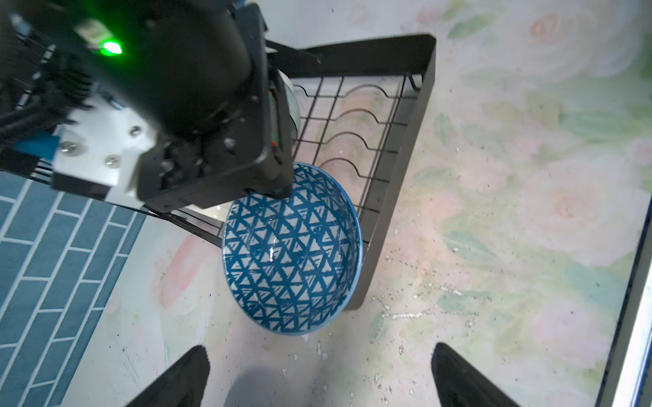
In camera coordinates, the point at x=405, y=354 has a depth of 0.24 meters.
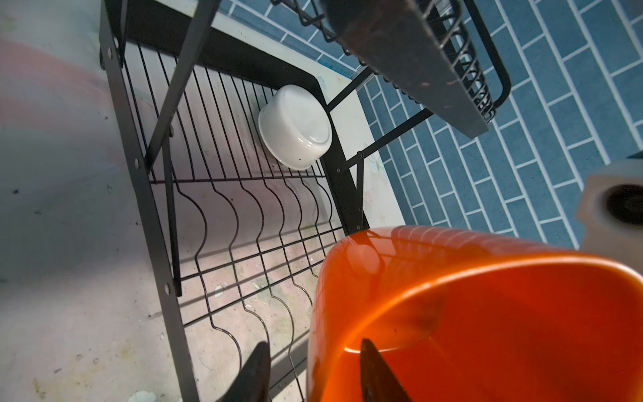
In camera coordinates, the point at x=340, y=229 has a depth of 0.41 meters.
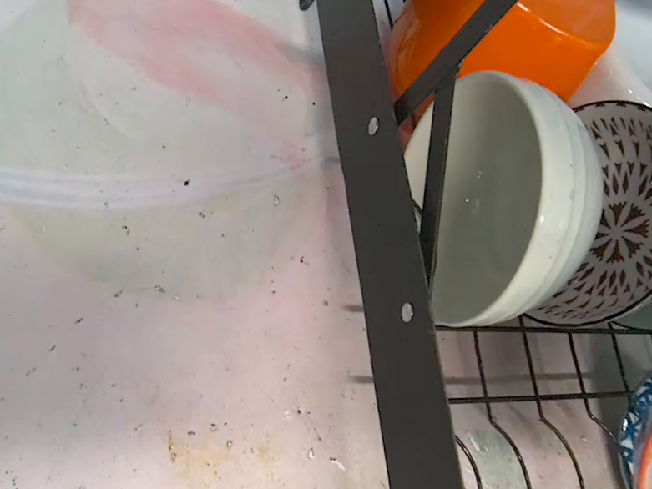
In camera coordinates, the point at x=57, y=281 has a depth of 0.25 meters.
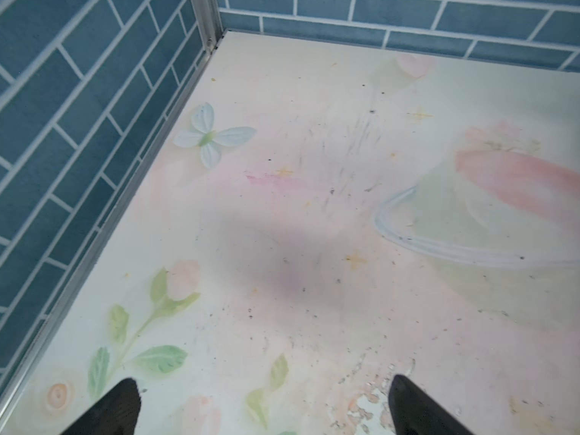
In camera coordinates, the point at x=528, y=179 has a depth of 0.33 meters.
